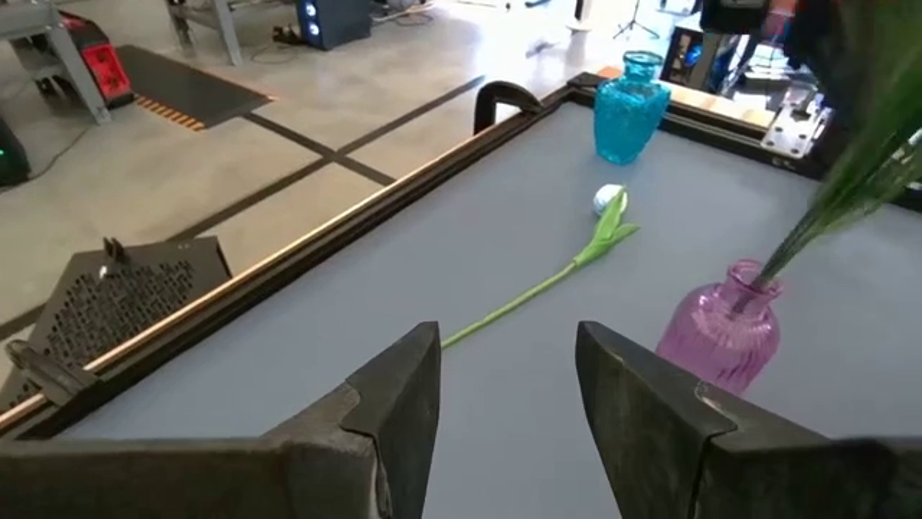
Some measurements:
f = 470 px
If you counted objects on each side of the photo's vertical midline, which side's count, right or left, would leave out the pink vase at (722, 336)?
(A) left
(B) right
A

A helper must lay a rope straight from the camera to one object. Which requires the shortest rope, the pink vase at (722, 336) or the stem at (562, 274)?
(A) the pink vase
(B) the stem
A

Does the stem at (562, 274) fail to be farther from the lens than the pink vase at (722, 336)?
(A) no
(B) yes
A

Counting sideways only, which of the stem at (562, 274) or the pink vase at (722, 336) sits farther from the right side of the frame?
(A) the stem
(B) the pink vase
A

